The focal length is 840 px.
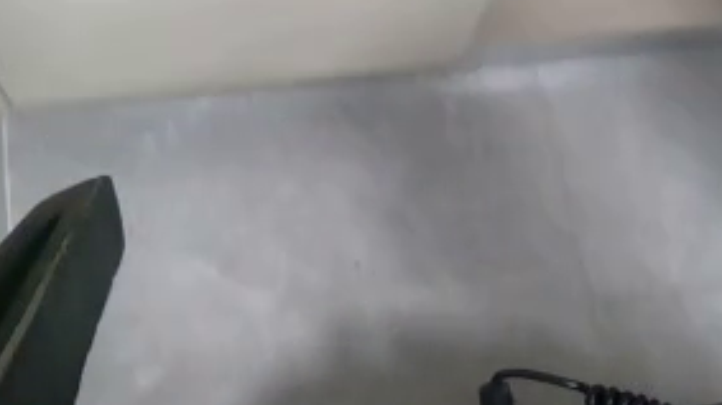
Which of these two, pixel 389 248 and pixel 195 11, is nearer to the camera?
pixel 195 11

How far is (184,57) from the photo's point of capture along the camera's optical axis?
67.1 cm

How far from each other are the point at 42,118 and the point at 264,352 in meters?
0.316

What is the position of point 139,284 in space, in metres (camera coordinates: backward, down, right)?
(-0.782, 0.078, -0.209)

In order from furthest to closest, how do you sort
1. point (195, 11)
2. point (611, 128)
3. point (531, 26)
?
point (611, 128) → point (531, 26) → point (195, 11)

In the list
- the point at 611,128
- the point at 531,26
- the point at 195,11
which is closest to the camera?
the point at 195,11

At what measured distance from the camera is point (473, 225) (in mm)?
851

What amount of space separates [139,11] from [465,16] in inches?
10.55

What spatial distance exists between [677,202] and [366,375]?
0.387m

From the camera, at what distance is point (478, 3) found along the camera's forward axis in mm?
692

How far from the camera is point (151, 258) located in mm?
794

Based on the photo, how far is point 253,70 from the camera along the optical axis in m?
0.719

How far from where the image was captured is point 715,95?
938 mm

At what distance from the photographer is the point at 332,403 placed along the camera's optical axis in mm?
773

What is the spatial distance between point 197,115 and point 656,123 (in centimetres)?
49.6

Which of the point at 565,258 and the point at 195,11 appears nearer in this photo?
the point at 195,11

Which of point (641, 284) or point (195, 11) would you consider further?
point (641, 284)

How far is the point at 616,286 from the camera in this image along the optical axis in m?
0.846

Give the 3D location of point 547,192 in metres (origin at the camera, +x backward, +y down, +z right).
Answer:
(-0.874, -0.010, 0.195)

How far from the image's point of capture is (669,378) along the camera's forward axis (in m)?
0.819

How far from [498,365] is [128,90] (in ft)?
1.402

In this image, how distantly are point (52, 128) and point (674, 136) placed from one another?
654mm

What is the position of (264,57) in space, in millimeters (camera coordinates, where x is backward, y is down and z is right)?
(-699, -120, -81)
